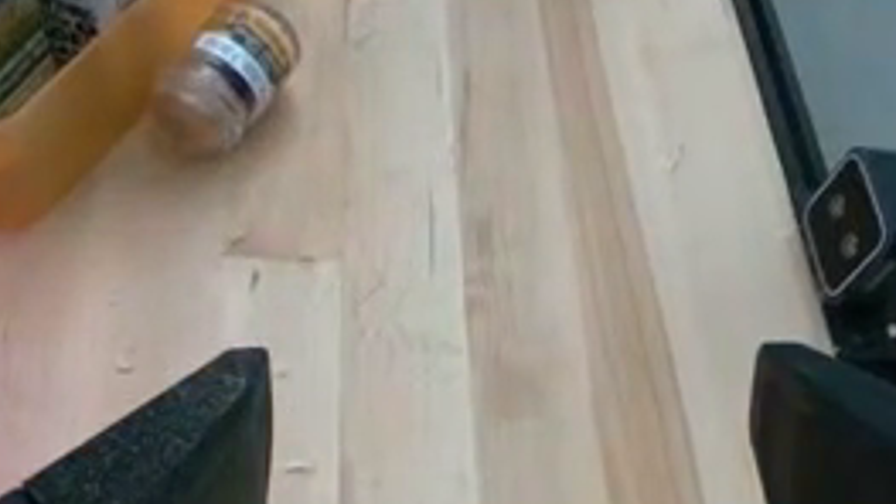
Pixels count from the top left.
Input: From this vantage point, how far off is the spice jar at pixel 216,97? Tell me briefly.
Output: That's 42.0 centimetres.
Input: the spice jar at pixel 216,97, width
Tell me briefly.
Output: About 3.6 centimetres.
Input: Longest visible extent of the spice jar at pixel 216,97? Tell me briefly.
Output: Best guess, 6.4 centimetres.
